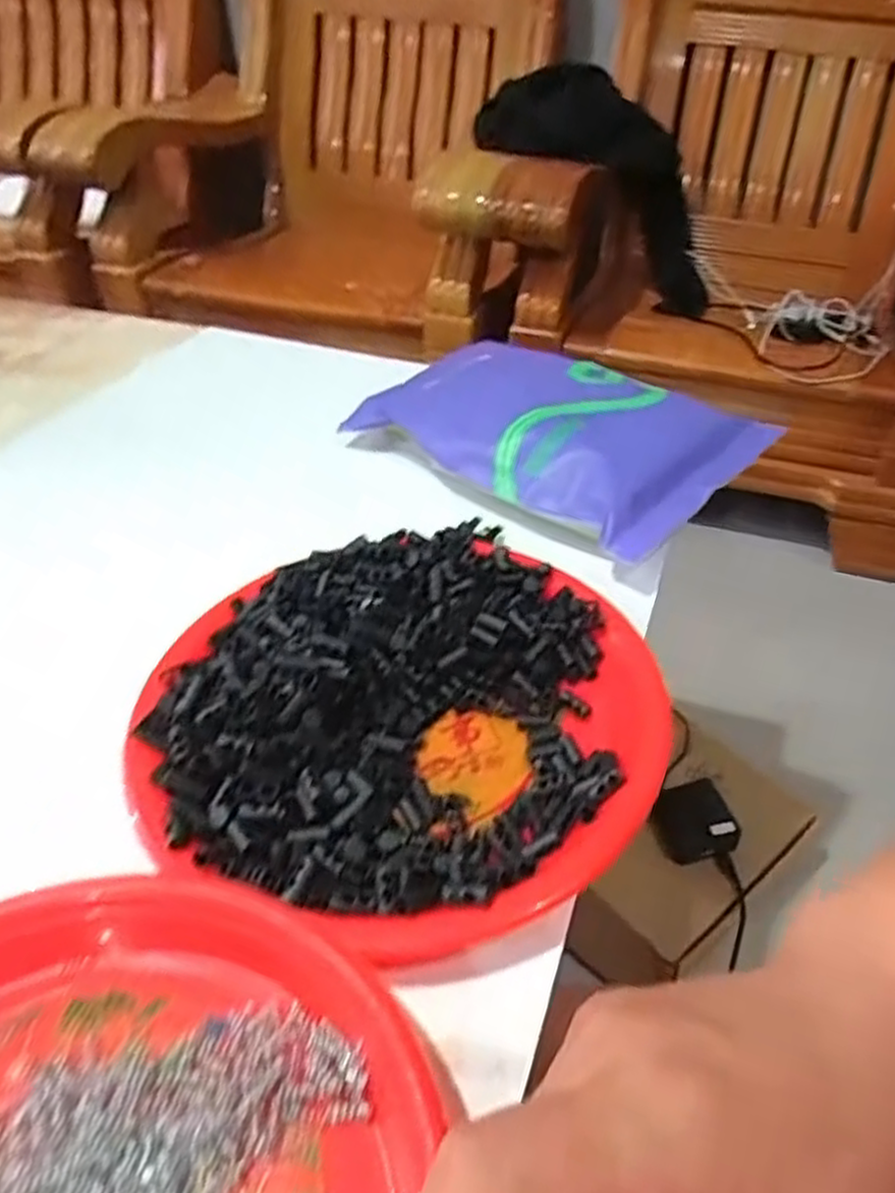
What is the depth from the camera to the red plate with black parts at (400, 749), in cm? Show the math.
Edge pixels: (124, 745), (669, 745)
Actual size across the view ≈ 27.2 cm
Size in pixels = 669 - 124 = 545 px
Focal length ≈ 770 px
Depth = focal length * actual size / size in pixels = 770 * 27.2 / 545 = 38.4 cm
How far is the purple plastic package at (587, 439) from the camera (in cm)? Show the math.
Edge pixels: (339, 430), (781, 433)
Actual size across the view ≈ 34.3 cm
Size in pixels = sqrt((781 - 339)^2 + (433 - 430)^2) = 442 px
Depth = focal length * actual size / size in pixels = 770 * 34.3 / 442 = 59.8 cm
